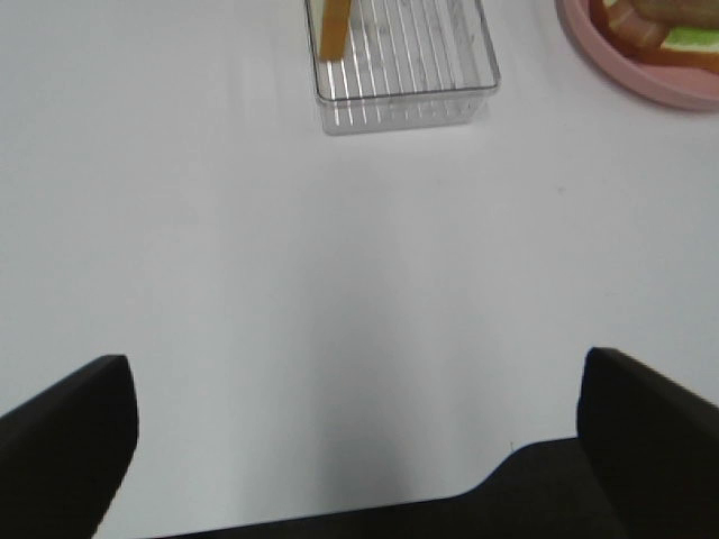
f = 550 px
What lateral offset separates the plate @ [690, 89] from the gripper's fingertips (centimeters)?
right: 26.2 cm
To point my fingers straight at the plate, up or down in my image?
up
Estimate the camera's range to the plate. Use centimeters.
roughly 43.1 cm
